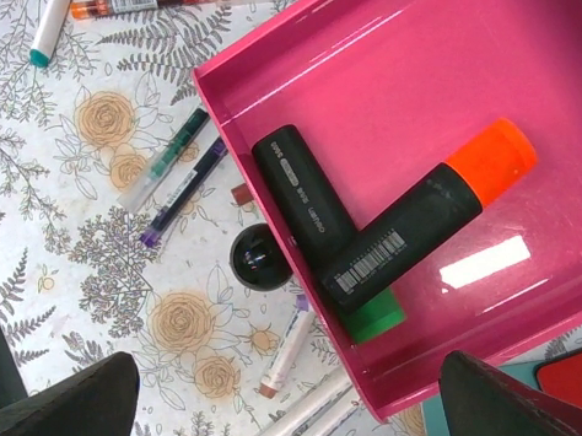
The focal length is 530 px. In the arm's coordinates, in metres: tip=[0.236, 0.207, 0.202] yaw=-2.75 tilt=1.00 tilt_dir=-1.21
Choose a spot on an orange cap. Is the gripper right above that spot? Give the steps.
Orange cap: at (494, 160)
Going straight down, the gripper lands at: (281, 364)
Error right in the image ≈ 0.088 m
Error up in the image ≈ 0.084 m
Image right, in the arm's axes = (cos(yaw), sin(yaw)) = (cos(-2.75), sin(-2.75)) = (-0.924, -0.382)
Image up, in the arm's axes = (-sin(yaw), cos(yaw)) = (0.382, -0.924)
Move = error right × image right + error up × image up = 0.088 × (-0.924, -0.382) + 0.084 × (0.382, -0.924) = (-0.049, -0.111) m
Goal = tip + move = (0.236, 0.207) + (-0.049, -0.111) = (0.187, 0.096) m
Distance to move = √((-0.049)² + (-0.111)²) = 0.121 m
Lined up (within 0.02 m)? 0.121 ≥ 0.02, so no
